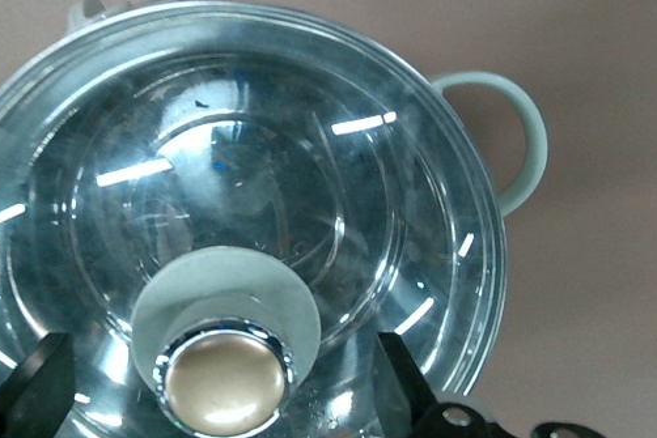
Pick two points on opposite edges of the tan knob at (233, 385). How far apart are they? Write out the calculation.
Physical span ≈ 3.8 cm
Edge pixels: (164, 385), (285, 385)
Span in the image = 285 - 164 = 121 px
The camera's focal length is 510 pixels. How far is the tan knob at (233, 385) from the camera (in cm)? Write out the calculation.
Depth = focal length * physical span / span in the image = 510 * 3.8 / 121 = 16.0 cm
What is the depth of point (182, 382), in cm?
15.7
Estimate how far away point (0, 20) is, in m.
0.318
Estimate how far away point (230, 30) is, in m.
0.204
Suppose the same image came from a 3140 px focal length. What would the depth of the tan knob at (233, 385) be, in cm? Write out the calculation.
Depth = focal length * physical span / span in the image = 3140 * 3.8 / 121 = 98.6 cm
